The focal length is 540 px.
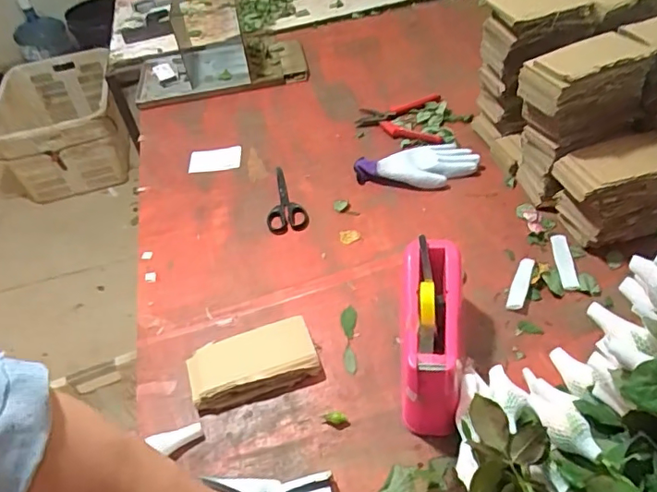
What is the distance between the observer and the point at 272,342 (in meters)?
0.68

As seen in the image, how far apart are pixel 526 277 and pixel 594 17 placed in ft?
1.39

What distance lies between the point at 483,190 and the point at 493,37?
0.24m

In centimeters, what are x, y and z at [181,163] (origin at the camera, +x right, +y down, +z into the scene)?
(-27.4, -15.4, 100.5)

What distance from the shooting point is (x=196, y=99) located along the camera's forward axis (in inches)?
45.17

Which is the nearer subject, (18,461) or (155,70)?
(18,461)

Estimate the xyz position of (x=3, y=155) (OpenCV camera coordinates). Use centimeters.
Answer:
(-122.4, -34.2, 204.3)

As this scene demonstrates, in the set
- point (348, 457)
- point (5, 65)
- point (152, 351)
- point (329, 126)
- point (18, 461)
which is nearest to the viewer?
point (18, 461)

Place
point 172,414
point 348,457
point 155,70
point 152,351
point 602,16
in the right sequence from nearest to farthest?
point 348,457 → point 172,414 → point 152,351 → point 602,16 → point 155,70

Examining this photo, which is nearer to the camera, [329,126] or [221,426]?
[221,426]

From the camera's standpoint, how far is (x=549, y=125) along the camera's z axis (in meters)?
0.74

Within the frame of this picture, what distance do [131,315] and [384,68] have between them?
1178 mm

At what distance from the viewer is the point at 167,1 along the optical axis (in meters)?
1.47

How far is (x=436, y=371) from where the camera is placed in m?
0.54

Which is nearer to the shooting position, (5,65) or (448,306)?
(448,306)

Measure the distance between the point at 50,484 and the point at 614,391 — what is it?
482 millimetres

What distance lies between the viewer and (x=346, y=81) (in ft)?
3.83

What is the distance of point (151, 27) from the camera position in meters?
1.44

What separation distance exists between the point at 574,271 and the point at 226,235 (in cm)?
51.4

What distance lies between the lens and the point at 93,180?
2192mm

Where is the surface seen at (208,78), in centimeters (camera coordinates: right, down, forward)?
(-27.1, -37.8, 120.7)

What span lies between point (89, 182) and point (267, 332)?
179.0 centimetres

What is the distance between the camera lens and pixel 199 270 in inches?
31.52
